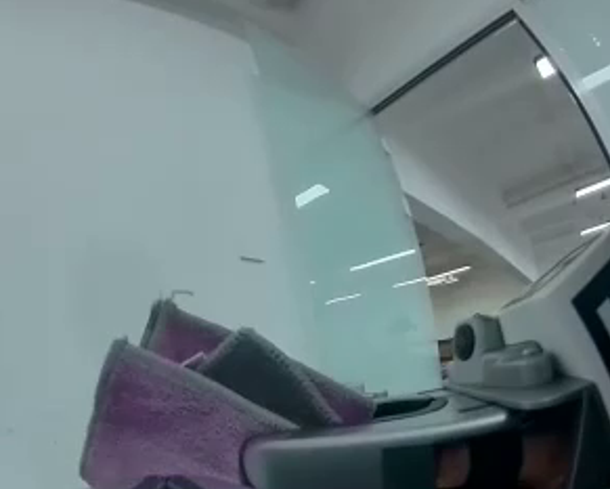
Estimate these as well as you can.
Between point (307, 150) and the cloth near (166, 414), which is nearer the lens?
cloth near (166, 414)
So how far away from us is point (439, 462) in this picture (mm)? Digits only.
104
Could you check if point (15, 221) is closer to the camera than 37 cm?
no
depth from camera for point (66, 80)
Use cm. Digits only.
71.3
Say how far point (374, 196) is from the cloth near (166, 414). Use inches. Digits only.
70.8
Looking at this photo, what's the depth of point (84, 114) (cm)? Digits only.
71.3
